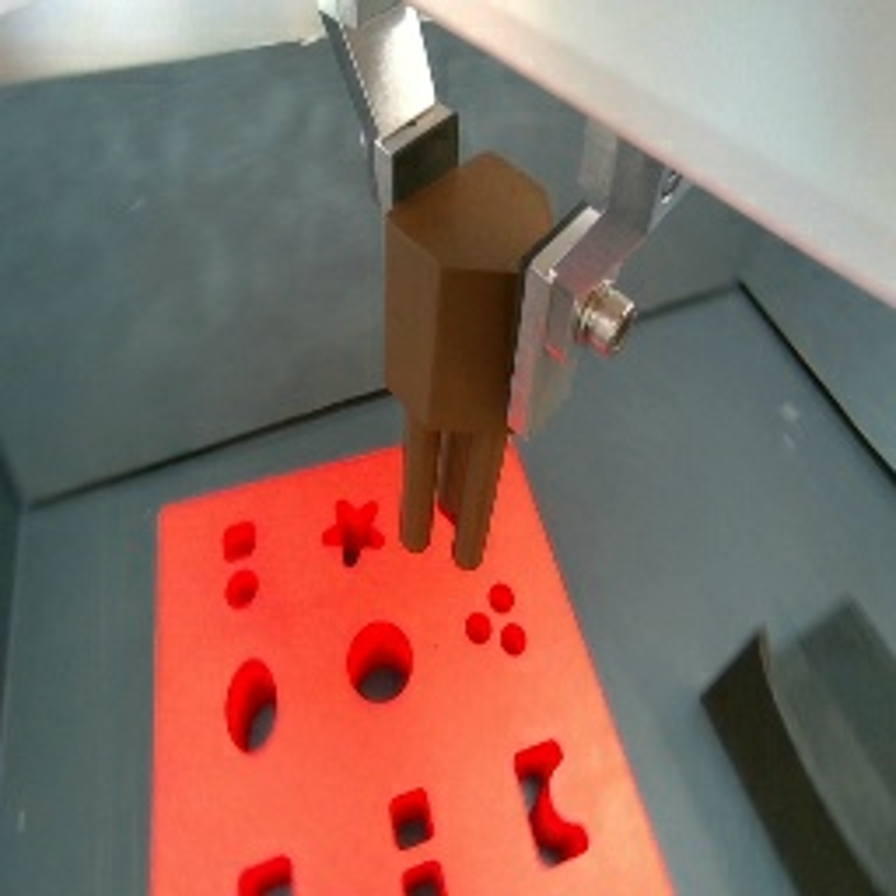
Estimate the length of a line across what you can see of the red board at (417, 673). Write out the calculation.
Real size ~ 23.6 cm
Opposite edges: (155, 673), (593, 673)
Apparent size = 593 - 155 = 438 px
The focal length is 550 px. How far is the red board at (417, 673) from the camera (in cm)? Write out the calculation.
Distance from the camera = focal length * real size / apparent size = 550 * 23.6 / 438 = 29.6 cm
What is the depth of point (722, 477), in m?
0.433
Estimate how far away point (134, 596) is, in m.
0.364
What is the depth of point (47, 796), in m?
0.305
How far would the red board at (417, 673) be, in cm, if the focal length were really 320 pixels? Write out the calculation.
Distance from the camera = focal length * real size / apparent size = 320 * 23.6 / 438 = 17.2 cm
